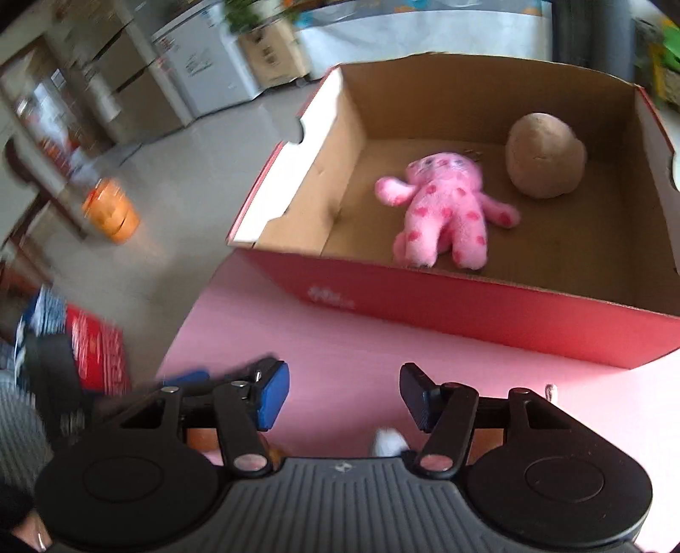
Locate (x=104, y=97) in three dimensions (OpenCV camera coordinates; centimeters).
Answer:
(-177.1, -147.8, 150.1)

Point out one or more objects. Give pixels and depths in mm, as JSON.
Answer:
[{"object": "orange smiley bucket", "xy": [111, 210], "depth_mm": 962}, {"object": "pink spotted plush toy", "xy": [442, 208], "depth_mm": 246}, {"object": "pink table", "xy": [340, 353], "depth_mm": 267}, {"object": "red cardboard box", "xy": [467, 311], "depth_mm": 183}, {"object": "brown potato", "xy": [546, 155], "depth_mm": 210}]

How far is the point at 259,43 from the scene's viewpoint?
3.869 ft

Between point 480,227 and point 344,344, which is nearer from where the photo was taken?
point 480,227

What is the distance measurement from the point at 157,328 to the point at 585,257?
882 mm

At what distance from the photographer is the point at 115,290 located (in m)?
0.911

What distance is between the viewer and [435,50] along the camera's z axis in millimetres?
1089

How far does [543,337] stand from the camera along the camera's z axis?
18.0 centimetres

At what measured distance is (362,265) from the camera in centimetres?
16.8

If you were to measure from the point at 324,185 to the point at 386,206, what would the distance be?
6.8 centimetres

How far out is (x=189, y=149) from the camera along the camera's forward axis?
4.602 ft

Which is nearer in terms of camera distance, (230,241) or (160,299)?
(230,241)

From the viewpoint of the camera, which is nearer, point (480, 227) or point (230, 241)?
point (230, 241)

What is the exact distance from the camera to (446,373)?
0.753 ft

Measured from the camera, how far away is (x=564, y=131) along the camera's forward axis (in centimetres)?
19.6

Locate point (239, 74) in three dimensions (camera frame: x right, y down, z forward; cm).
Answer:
(-56.4, -121.7, 136.4)

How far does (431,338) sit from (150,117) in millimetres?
2403

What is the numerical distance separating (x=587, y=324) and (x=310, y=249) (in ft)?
0.783
